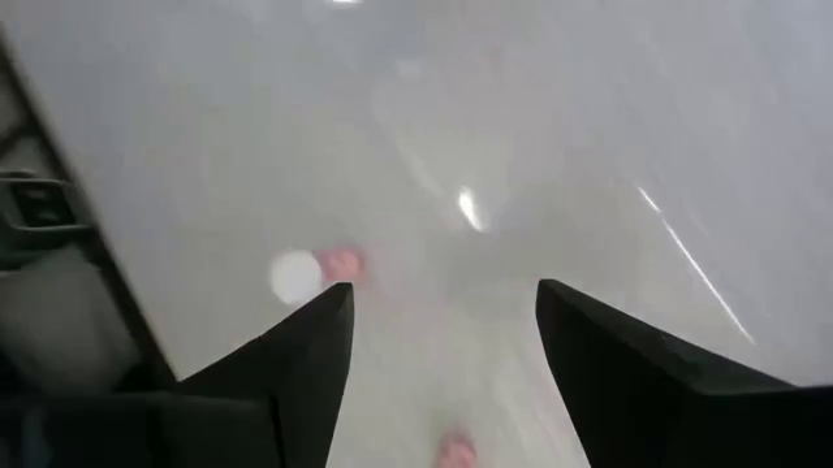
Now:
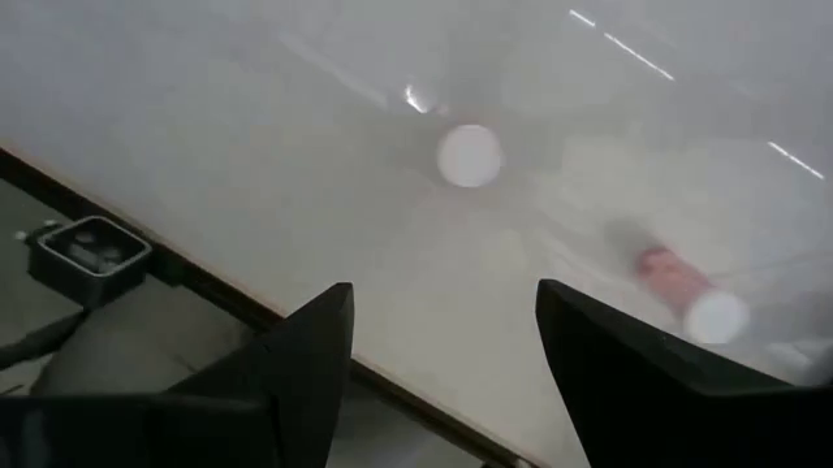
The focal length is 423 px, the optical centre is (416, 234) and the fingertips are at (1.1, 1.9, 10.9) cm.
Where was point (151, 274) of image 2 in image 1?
[76, 245]
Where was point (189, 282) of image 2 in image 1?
[100, 264]
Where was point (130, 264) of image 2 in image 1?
[61, 229]
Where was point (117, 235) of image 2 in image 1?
[61, 204]
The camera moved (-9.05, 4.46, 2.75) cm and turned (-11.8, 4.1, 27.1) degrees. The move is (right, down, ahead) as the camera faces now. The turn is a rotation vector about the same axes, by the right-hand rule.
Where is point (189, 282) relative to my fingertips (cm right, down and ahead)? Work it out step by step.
In image 1: (100, 264)
Lens distortion: small
Without the rotation = (100, 264) rotated by (11.8, -4.1, -27.1) degrees = (92, 331)
Shift in x = 92 − 189 = -97 px
Pixels from centre = 92 − 416 = -324 px
Depth = (focal length × move right − pixels from centre × move ahead) / shift = (423 × (-9.05) − (-324) × 2.75) / (-97) = (-3828.15 − (-891)) / (-97) = -2937.15 / (-97) = 30.3 cm
Right of the camera ≈ -16.4 cm
Down from the camera ≈ 3.5 cm
Offset = (right, down, depth) − fingertips = (-16.4, 3.5, 30.3) − (1.1, 1.9, 10.9) = (-17.5, 1.6, 19.4) cm
Would the fingertips close on that exact spot? no
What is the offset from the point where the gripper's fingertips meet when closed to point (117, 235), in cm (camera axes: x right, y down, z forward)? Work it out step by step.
In image 1: (61, 204)
Lens distortion: small
Without the rotation = (61, 204) rotated by (11.8, -4.1, -27.1) degrees = (16, 298)
Shift in x = 16 − 117 = -101 px
Pixels from centre = 16 − 416 = -400 px
Depth = (focal length × move right − pixels from centre × move ahead) / shift = (423 × (-9.05) − (-400) × 2.75) / (-101) = (-3828.15 − (-1100)) / (-101) = -2728.15 / (-101) = 27.0 cm
Right of the camera ≈ -19.3 cm
Down from the camera ≈ 0.1 cm
Offset = (right, down, depth) − fingertips = (-19.3, 0.1, 27.0) − (1.1, 1.9, 10.9) = (-20.4, -1.8, 16.1) cm
Would the fingertips close on that exact spot? no
